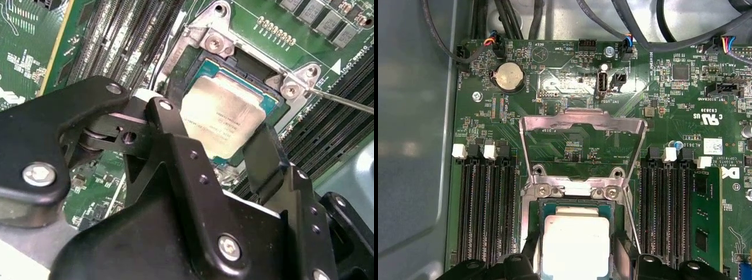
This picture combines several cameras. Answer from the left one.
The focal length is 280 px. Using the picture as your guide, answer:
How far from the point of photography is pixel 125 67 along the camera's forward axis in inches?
5.52

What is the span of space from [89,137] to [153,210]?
1.64 inches

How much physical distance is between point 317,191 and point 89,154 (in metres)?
0.151

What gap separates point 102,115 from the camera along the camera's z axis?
3.74 inches

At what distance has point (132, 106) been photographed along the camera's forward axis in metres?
0.109

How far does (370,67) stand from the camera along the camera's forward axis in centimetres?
13.4

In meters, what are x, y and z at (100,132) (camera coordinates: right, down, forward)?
(-0.030, -0.003, 0.099)

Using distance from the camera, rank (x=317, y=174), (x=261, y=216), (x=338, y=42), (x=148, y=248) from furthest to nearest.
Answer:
(x=317, y=174) > (x=338, y=42) > (x=261, y=216) > (x=148, y=248)

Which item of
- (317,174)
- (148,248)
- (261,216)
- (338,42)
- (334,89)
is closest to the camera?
(148,248)

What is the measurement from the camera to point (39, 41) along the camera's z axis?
0.137 m

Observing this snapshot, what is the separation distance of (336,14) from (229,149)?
85mm

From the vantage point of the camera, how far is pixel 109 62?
0.139m

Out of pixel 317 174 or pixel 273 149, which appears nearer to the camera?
pixel 273 149

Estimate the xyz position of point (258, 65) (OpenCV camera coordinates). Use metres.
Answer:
(0.036, -0.037, 0.138)

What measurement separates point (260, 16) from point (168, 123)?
6.9cm

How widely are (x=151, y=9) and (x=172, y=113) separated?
0.052m

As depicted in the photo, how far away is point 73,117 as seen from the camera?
81mm

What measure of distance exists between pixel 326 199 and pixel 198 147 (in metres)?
0.061

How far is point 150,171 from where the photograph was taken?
0.096 metres

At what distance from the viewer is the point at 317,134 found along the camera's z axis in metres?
0.160

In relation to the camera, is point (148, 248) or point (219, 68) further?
point (219, 68)

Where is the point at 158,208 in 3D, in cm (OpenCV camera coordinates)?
(-0.7, 1.7, 7.1)

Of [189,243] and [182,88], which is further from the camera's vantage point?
[182,88]
